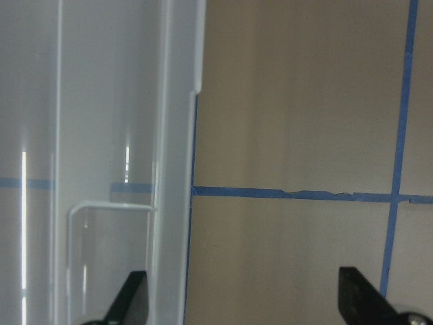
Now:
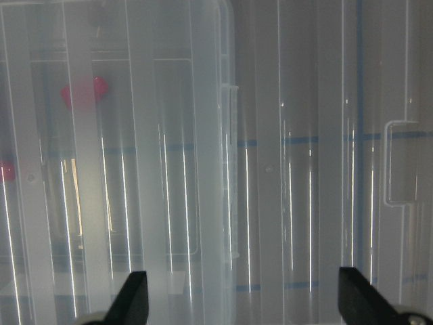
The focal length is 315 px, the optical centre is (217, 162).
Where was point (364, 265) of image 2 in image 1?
out of view
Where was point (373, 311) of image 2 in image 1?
on the gripper
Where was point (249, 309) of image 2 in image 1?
out of view
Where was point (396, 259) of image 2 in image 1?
out of view
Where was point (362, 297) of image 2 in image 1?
on the gripper
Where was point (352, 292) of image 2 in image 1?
on the gripper
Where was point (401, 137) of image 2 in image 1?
[248, 195]
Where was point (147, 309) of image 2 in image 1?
on the gripper
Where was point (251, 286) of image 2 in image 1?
out of view
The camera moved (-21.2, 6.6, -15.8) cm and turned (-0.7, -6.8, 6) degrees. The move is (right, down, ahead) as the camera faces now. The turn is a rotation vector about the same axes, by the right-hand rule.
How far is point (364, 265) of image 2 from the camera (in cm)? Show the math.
Same point in image 1: out of view, so can't triangulate
Depth ≈ 51.7 cm
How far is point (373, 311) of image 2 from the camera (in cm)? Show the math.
Same point in image 1: it moves with the camera, so can't triangulate
Depth ≈ 11.2 cm
